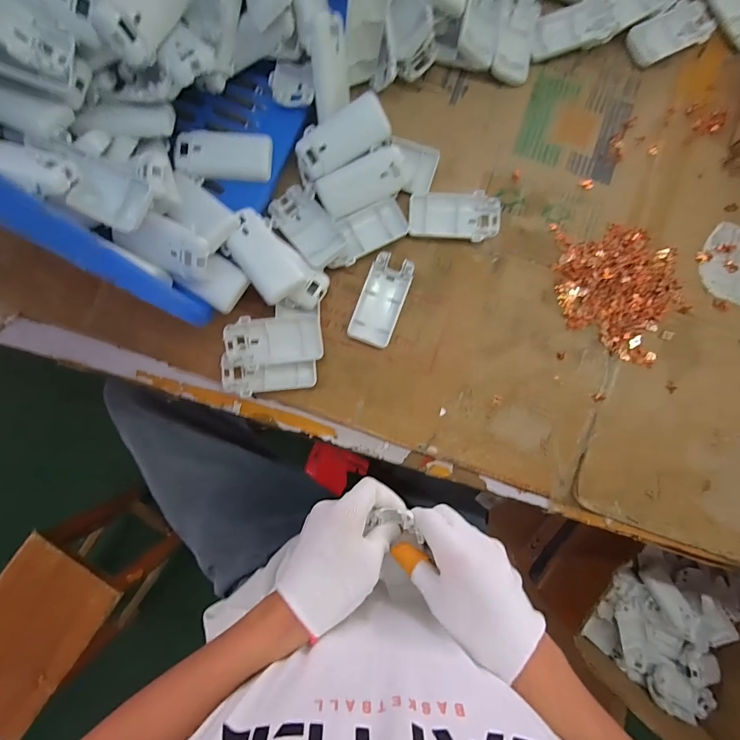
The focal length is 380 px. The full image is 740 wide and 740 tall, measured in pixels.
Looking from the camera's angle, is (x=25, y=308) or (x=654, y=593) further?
(x=654, y=593)

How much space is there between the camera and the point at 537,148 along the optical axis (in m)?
0.423

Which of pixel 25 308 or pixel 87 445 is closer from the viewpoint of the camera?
pixel 25 308

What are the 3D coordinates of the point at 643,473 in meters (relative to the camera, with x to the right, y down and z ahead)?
(0.287, 0.109, 0.401)

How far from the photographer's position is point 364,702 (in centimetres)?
22.9

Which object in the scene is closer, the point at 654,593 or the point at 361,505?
the point at 361,505

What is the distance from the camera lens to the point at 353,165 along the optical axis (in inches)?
15.39

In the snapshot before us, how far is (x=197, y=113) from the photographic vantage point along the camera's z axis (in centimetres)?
38.7

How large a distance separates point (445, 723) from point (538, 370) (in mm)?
310

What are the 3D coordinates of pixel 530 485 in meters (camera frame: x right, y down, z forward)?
(0.170, 0.122, 0.405)

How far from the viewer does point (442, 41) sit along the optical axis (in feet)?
1.389

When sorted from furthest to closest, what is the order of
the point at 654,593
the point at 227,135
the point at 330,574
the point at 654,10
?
the point at 654,593
the point at 654,10
the point at 227,135
the point at 330,574

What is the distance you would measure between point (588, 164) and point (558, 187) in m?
0.043

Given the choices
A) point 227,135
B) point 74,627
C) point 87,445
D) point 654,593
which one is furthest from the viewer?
point 87,445

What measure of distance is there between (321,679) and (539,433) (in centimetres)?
29.8

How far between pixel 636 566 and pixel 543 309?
53.1cm

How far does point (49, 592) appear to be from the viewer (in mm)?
687

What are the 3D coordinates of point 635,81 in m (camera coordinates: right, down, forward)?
(0.298, -0.324, 0.429)

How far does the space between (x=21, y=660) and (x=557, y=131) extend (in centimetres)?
116.2

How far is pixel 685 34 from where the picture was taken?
0.430m

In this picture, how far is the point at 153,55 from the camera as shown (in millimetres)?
324

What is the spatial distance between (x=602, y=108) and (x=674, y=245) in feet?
0.565

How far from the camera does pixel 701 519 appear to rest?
40.2cm
